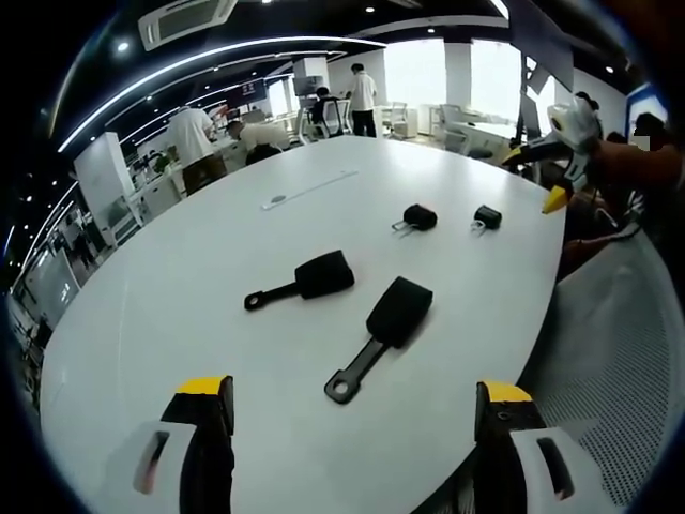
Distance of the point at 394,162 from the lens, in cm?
66.8 cm

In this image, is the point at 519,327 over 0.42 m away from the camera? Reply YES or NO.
NO

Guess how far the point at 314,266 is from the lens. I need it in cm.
30.4 cm

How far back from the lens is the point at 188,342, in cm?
25.8 cm

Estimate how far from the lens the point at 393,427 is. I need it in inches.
6.9 in

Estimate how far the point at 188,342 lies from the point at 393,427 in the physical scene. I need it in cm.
29.3 cm

